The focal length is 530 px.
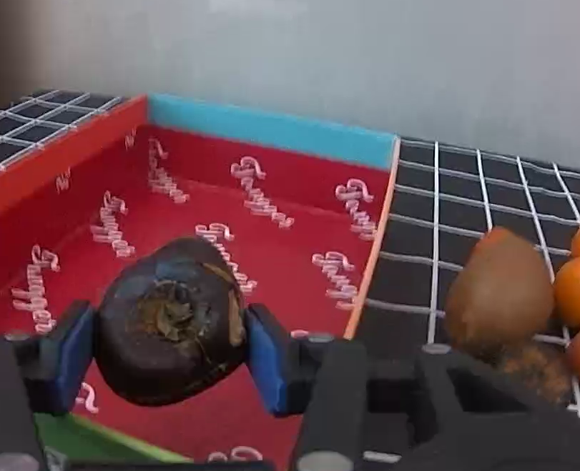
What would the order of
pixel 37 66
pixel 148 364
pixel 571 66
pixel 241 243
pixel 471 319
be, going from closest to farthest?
pixel 148 364 → pixel 471 319 → pixel 241 243 → pixel 571 66 → pixel 37 66

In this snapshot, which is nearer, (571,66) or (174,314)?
(174,314)

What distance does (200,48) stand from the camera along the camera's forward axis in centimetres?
49.6

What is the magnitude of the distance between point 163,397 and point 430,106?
1.426ft

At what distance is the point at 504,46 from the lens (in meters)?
0.440

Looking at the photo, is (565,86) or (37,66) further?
(37,66)

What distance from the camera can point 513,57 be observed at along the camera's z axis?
0.443 metres

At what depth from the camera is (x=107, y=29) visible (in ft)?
1.631

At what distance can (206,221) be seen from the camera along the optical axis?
308 millimetres

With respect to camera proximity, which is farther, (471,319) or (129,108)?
(129,108)

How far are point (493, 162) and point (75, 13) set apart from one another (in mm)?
443

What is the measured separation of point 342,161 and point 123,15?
32.1cm

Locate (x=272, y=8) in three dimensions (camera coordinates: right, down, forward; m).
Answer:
(-0.010, -0.212, 0.467)

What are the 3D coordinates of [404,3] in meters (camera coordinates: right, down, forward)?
(0.112, -0.205, 0.444)

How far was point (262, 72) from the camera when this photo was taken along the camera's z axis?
0.499 metres

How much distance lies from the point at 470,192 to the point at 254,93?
237mm

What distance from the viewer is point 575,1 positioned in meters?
0.404

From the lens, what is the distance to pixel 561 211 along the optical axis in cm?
37.5

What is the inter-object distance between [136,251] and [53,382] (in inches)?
7.78

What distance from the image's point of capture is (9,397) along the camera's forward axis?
2.66 inches

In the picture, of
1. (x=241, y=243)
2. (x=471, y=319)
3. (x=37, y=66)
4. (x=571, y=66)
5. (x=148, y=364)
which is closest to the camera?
(x=148, y=364)

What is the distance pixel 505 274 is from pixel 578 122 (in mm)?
321

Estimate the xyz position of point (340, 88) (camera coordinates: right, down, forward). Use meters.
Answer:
(0.051, -0.138, 0.494)
